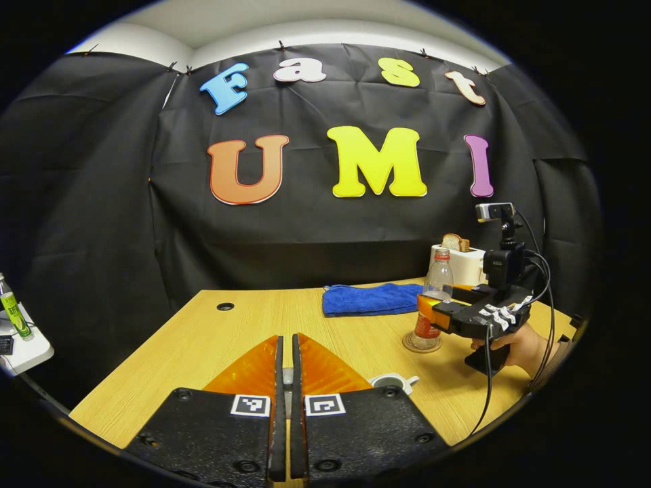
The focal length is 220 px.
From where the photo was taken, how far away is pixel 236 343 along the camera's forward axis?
1.233ft

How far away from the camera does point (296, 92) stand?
657 millimetres

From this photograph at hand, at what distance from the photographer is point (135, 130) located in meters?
0.477

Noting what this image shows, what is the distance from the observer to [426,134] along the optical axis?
0.675 metres

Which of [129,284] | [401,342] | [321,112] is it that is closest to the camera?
[401,342]

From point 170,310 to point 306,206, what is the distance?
27.82 inches

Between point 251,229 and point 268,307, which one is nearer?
point 268,307

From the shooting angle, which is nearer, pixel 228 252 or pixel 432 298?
pixel 432 298

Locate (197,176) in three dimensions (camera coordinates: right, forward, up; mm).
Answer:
(-452, 652, 286)

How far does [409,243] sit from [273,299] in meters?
0.504

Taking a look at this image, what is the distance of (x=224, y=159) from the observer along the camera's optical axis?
0.663 meters

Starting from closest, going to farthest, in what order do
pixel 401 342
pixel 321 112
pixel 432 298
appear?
pixel 432 298
pixel 401 342
pixel 321 112

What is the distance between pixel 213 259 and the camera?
0.688 m

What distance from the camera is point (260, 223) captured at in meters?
0.681

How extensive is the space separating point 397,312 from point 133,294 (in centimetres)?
85.0

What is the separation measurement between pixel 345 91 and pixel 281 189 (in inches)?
21.36

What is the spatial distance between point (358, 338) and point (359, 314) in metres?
0.109

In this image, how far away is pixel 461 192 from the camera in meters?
0.699

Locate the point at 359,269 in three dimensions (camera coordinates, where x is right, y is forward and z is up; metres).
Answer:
(0.119, 0.733, -0.098)

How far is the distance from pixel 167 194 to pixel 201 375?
27.62 inches

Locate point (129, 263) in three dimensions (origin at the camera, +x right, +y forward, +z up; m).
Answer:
(-0.653, 0.508, -0.073)

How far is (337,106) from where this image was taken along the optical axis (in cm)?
66.3

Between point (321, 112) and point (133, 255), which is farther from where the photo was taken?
point (321, 112)
